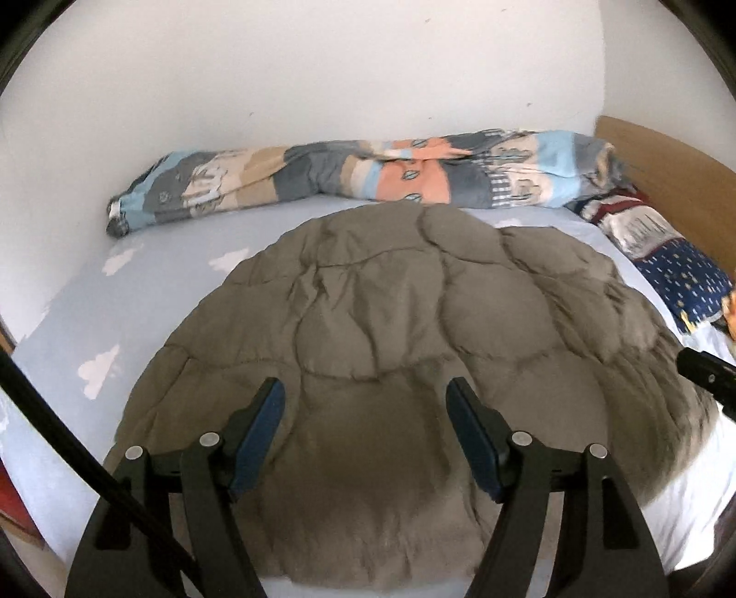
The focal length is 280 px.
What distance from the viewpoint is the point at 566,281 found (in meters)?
0.204

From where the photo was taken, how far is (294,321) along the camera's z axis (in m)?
0.178

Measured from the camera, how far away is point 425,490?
0.336 feet

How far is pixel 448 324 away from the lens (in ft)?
0.526

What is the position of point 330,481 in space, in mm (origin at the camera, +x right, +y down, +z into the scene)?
(-16, 77, 107)

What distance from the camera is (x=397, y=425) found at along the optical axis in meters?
0.124

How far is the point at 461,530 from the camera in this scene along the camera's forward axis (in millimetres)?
91

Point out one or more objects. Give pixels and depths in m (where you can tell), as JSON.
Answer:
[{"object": "navy patterned pillow", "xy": [681, 276]}, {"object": "light blue sheet", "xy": [138, 285], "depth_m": 0.412}, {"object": "wooden headboard", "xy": [667, 152]}, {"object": "grey-brown quilted puffer garment", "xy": [414, 294], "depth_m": 0.177}, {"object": "rolled patterned duvet", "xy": [368, 175], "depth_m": 0.616}]

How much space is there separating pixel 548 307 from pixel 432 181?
1.709ft

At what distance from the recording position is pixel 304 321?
176 mm

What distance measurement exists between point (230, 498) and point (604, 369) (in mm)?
215

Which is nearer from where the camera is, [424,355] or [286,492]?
[286,492]

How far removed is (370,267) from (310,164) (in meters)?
0.556

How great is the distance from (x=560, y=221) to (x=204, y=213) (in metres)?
0.962

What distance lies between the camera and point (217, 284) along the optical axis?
0.399 meters

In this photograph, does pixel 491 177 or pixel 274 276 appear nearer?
pixel 274 276

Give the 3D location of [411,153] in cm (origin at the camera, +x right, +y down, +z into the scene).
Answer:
(12.1, -40.4, 65.8)
